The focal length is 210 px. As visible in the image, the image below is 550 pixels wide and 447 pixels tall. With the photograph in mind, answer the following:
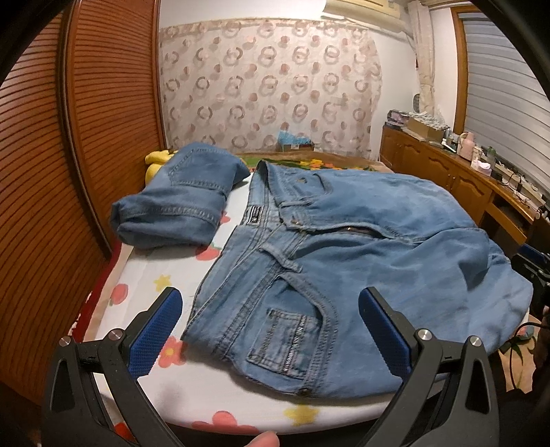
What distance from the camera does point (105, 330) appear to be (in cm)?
16.1

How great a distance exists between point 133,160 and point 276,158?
0.855m

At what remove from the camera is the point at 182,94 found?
5.282ft

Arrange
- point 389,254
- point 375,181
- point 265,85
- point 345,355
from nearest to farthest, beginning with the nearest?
point 345,355 → point 389,254 → point 375,181 → point 265,85

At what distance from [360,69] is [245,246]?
222.8cm

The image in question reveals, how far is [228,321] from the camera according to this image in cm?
17.1

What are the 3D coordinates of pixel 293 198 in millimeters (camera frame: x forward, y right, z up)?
(355, 41, 56)

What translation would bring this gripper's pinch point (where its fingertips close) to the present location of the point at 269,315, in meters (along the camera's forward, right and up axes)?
(0.056, 0.000, -0.042)

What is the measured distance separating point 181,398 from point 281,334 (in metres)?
0.105

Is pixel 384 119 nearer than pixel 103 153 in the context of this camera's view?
No

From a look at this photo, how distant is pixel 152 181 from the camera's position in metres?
0.317

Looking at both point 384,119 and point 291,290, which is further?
point 384,119

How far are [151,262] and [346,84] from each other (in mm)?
2190

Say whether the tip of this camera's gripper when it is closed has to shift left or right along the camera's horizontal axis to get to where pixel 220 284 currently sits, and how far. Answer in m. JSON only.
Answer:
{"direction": "left", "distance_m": 0.046}

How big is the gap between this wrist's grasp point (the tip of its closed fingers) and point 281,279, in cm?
9.2

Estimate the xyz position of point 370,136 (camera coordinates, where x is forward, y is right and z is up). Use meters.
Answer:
(1.905, 1.058, 1.002)

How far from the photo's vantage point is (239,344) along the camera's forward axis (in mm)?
157

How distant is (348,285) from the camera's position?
20.9 cm

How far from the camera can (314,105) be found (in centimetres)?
175.3

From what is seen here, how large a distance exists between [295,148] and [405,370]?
1898 millimetres

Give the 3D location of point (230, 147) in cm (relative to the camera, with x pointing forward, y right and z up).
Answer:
(195.2, -38.0, 82.4)

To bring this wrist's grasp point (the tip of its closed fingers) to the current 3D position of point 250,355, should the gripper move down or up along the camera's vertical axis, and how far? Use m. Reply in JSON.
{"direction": "down", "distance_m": 0.063}

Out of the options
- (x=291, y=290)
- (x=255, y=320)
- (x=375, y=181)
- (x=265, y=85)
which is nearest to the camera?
(x=255, y=320)

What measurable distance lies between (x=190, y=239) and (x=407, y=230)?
0.317 metres

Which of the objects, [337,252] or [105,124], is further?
[105,124]

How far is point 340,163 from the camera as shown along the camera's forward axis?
1.308 m

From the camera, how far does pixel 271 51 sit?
1435mm
